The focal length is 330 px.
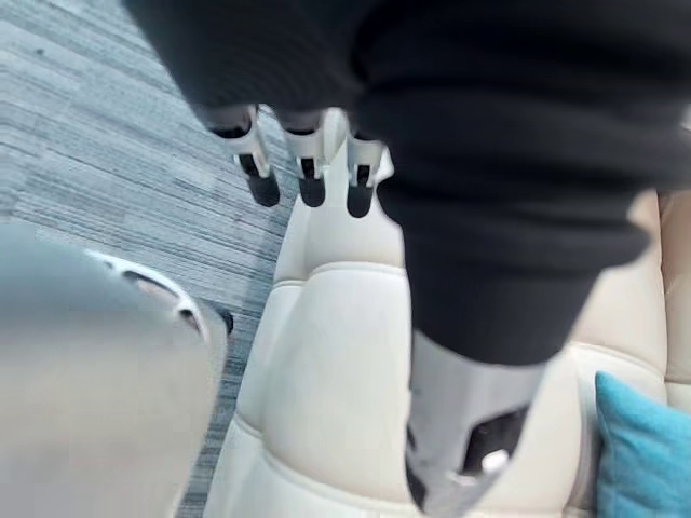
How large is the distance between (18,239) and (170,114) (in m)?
0.57

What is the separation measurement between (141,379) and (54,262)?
38mm

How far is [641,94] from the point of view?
0.128ft

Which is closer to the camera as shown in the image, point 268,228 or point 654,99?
point 654,99

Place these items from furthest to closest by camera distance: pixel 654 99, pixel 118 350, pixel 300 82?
pixel 118 350 → pixel 300 82 → pixel 654 99

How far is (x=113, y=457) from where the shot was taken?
0.09 meters

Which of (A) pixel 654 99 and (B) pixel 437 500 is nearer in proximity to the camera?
(A) pixel 654 99

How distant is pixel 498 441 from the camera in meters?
0.06

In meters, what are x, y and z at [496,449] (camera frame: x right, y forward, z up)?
(0.028, 0.064, -0.035)

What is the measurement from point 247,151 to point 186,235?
18.15 inches

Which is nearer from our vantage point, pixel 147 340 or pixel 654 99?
pixel 654 99

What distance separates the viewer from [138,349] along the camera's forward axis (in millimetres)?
94

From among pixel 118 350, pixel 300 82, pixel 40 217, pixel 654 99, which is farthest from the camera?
pixel 40 217

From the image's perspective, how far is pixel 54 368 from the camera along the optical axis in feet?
0.26

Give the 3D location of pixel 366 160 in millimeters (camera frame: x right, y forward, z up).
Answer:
(5, 143, 48)

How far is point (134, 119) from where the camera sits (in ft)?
1.69

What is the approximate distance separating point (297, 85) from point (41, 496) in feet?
0.35

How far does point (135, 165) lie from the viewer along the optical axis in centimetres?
50.7

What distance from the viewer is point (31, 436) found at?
2.91 inches

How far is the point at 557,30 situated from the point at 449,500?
8.3cm

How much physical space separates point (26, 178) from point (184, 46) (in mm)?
579

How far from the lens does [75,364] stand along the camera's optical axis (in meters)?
0.08

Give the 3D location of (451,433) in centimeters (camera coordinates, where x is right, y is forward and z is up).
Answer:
(1.8, 6.2, -3.1)
